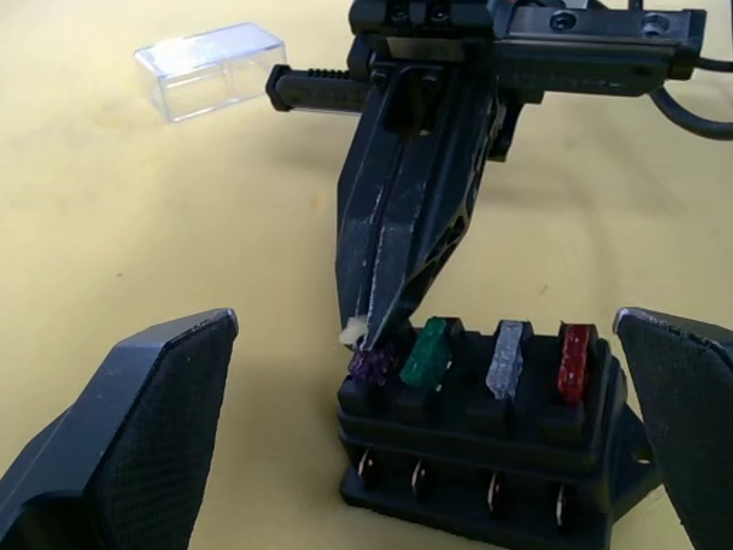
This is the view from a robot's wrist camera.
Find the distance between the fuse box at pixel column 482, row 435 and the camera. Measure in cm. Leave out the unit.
12

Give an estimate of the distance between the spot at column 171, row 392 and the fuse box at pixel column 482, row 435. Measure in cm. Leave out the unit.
7

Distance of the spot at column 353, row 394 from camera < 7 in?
yes

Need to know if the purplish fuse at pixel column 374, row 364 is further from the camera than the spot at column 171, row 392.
yes

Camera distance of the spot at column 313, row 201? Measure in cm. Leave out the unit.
22

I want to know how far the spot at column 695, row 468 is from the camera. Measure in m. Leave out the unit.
0.08

